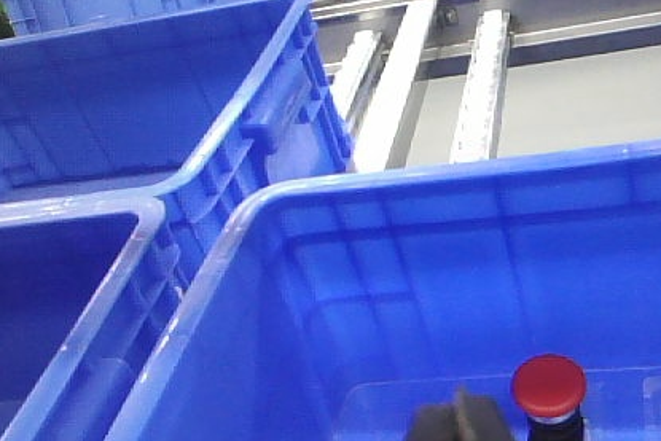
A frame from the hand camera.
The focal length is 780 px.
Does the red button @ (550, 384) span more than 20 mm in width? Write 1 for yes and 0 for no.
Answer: 1
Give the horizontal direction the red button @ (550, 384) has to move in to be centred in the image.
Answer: Left
